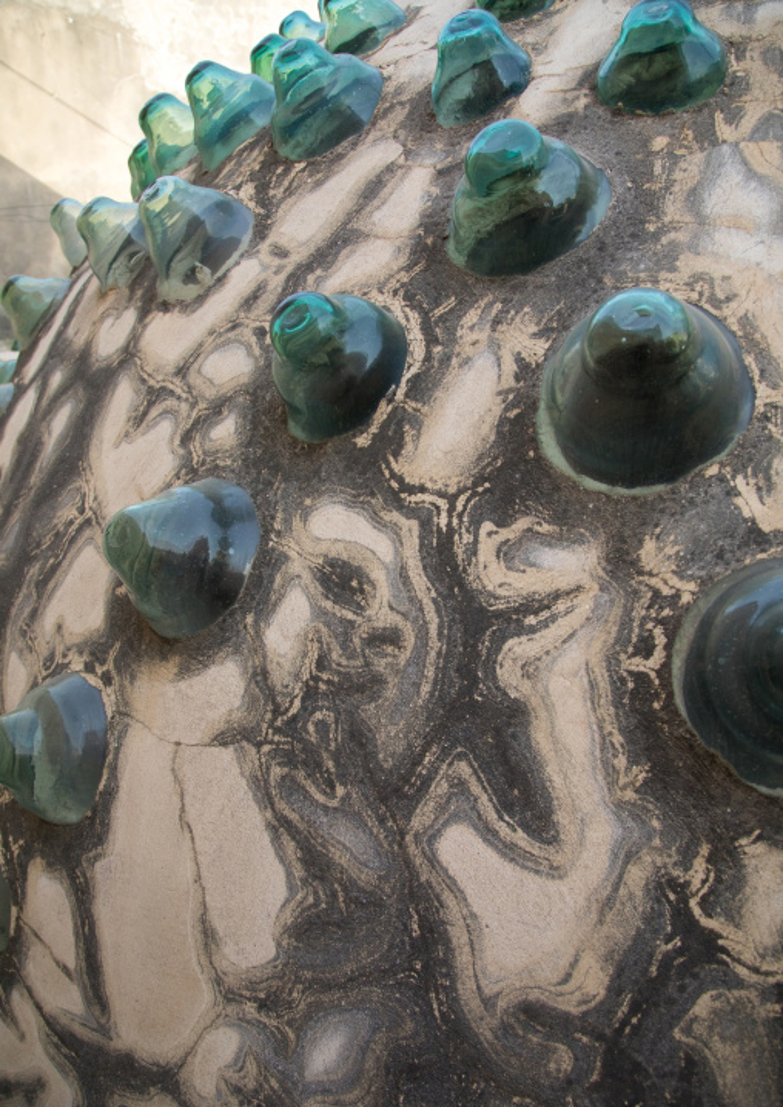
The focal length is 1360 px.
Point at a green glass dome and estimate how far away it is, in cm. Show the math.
Location: (643, 393)
Edges: (543, 447), (735, 343)
Apparent size = √((735 - 543)² + (447 - 343)²) = 218 px
True size ≈ 13.0 cm
Distance = focal length × true size / apparent size = 1360 × 13.0 / 218 = 81.1 cm
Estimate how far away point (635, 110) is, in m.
0.99
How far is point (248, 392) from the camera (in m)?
1.00
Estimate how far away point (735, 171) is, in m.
0.93
